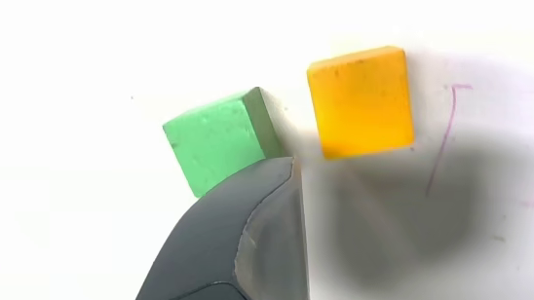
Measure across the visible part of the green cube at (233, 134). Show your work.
Physical size: about 5.1 cm
Opposite edges: (179, 161), (269, 118)
Size in pixels = sqrt((269 - 179)^2 + (161 - 118)^2) = 100 px
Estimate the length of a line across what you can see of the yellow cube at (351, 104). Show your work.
Physical size: about 4.0 cm
Opposite edges: (315, 112), (409, 94)
Size in pixels = sqrt((409 - 315)^2 + (112 - 94)^2) = 96 px
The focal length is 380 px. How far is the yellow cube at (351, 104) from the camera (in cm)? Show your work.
Distance = focal length * physical size / size in pixels = 380 * 4.0 / 96 = 15.8 cm
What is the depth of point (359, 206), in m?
0.223
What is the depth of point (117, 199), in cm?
23.3
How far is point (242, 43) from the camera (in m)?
0.191
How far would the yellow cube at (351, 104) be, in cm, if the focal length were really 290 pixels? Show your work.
Distance = focal length * physical size / size in pixels = 290 * 4.0 / 96 = 12.1 cm
